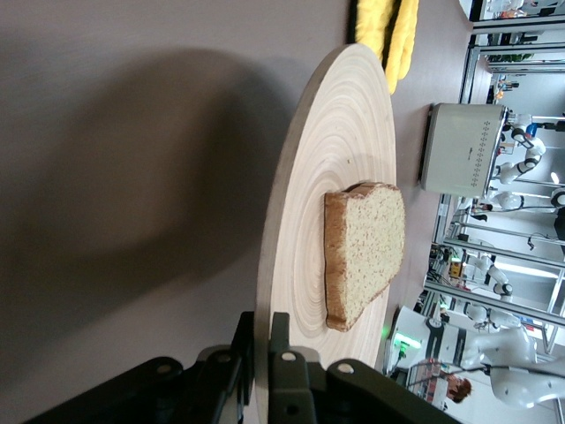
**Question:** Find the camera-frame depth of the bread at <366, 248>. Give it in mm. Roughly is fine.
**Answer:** 271 millimetres.

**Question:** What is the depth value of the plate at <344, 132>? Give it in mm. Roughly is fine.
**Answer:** 243 millimetres.

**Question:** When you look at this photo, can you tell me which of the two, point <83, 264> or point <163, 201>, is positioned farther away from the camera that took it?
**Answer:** Point <163, 201>.

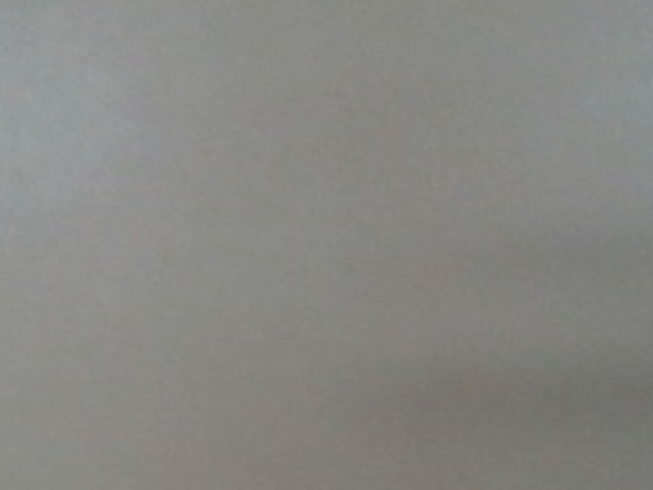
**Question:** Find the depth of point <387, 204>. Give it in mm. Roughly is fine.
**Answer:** 601 millimetres.

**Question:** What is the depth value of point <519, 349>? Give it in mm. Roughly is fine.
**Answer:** 613 millimetres.

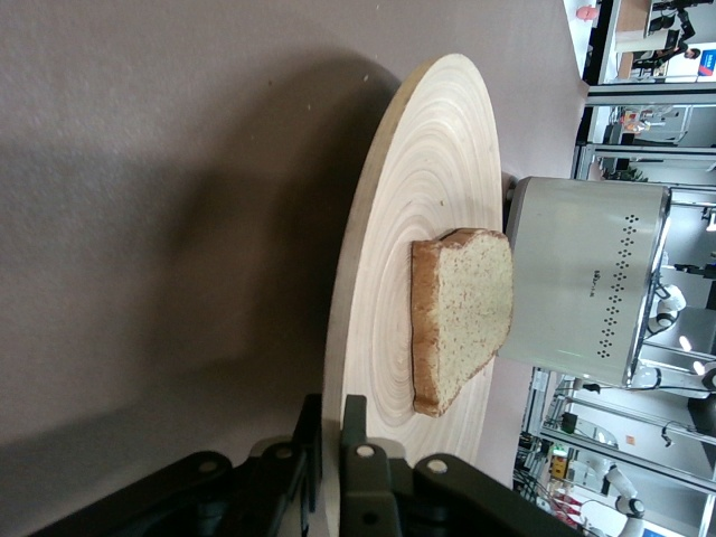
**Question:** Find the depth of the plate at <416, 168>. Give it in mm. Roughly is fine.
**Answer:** 228 millimetres.

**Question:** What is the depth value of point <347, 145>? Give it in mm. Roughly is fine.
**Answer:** 224 millimetres.

